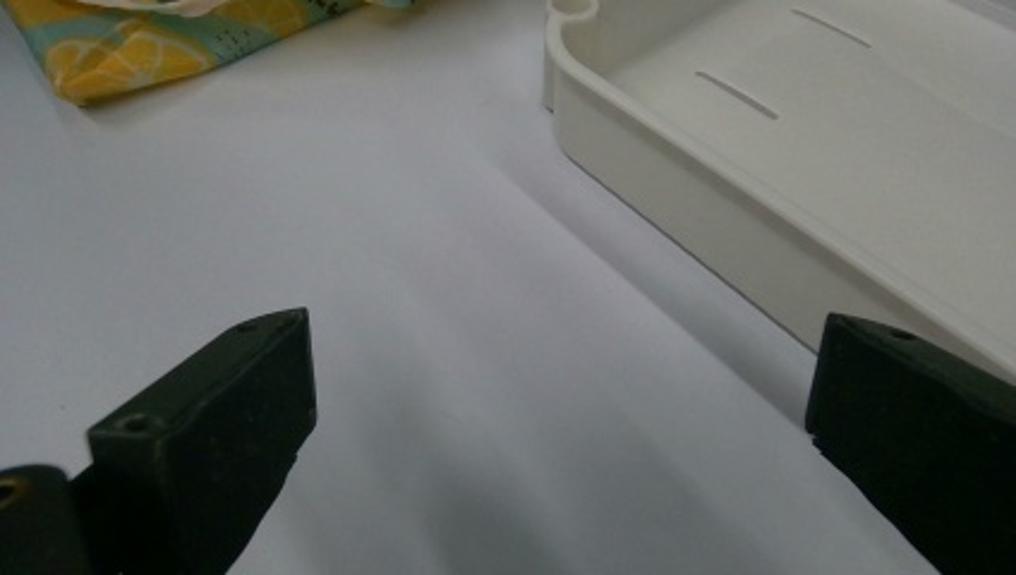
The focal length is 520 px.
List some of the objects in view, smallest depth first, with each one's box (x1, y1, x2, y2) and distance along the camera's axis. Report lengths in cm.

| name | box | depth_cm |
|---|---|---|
| yellow lemon print cloth | [0, 0, 367, 105] | 17.5 |
| white plastic tray | [546, 0, 1016, 381] | 17.7 |

